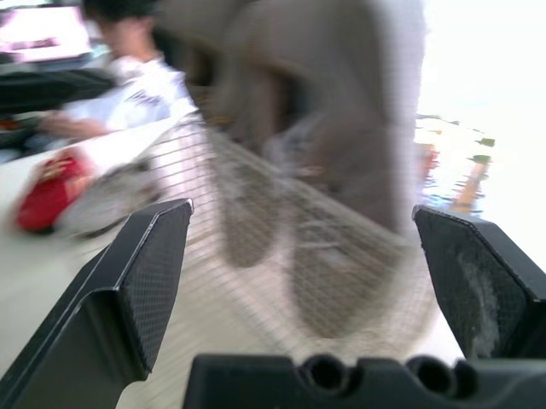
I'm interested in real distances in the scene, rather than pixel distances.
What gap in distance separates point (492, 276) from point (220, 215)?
0.262 m

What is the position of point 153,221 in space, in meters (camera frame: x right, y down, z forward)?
(-0.027, 0.004, 0.076)

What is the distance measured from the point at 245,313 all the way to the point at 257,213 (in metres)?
0.135

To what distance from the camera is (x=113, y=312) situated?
6.0cm

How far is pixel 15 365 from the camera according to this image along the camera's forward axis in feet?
0.169

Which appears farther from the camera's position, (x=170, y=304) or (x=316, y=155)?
(x=316, y=155)

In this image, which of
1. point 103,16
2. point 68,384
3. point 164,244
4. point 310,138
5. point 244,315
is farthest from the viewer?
point 103,16

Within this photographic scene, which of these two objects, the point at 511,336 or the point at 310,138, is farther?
the point at 310,138

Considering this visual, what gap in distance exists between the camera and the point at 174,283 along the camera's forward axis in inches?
3.42

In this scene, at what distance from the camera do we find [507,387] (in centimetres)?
4.6

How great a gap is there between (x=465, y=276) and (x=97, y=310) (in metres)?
0.077

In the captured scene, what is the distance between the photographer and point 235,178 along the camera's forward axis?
0.908 feet

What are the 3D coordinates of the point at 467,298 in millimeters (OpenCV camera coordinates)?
(44, 22, 74)

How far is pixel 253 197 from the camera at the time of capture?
0.276 m

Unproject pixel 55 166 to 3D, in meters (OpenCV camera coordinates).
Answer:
(-0.328, -0.054, 0.499)

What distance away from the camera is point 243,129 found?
0.251 meters

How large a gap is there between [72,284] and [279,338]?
11.70 inches

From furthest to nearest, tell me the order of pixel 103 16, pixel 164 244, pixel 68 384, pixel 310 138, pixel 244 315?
pixel 103 16, pixel 244 315, pixel 310 138, pixel 164 244, pixel 68 384

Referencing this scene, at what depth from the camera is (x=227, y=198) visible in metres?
0.294

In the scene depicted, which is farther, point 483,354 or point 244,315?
point 244,315

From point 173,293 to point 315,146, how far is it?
0.130 metres

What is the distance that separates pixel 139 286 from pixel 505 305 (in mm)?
71

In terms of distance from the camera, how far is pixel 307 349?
0.315m
